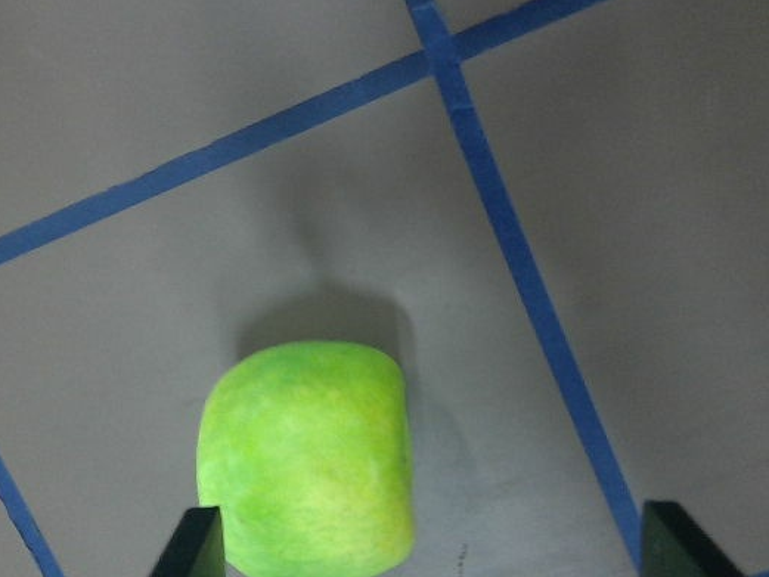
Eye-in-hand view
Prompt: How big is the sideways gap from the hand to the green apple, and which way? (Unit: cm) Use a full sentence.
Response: The left-right offset of the green apple with respect to the end effector is 3.4 centimeters to the left.

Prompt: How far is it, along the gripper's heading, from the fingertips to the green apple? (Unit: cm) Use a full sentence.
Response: The gripper's remaining advance to be level with the green apple is 4.6 centimeters.

